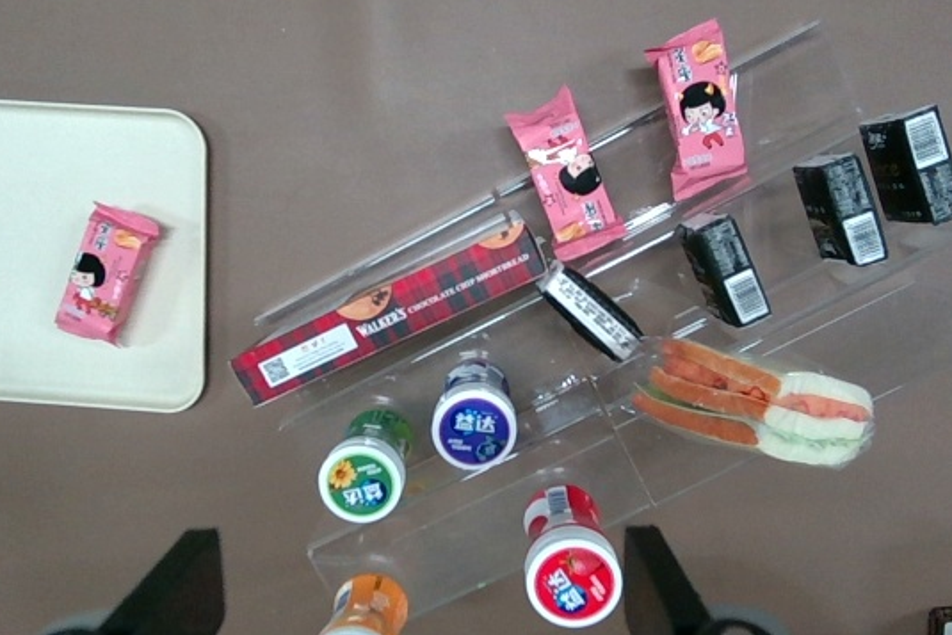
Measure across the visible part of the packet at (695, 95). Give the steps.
True span ≈ 11.6 cm
Endpoints: (683, 32), (714, 184)
Apparent span = √((714 − 683)² + (184 − 32)²) = 155 px
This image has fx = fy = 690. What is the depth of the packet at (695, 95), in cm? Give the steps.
Distance = focal length × true span / apparent span = 690 × 11.6 / 155 = 51.6 cm
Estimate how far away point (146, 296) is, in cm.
60.6
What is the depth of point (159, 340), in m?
0.61
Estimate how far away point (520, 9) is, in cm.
56.6
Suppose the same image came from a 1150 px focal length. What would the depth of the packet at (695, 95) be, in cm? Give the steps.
Distance = focal length × true span / apparent span = 1150 × 11.6 / 155 = 86.1 cm
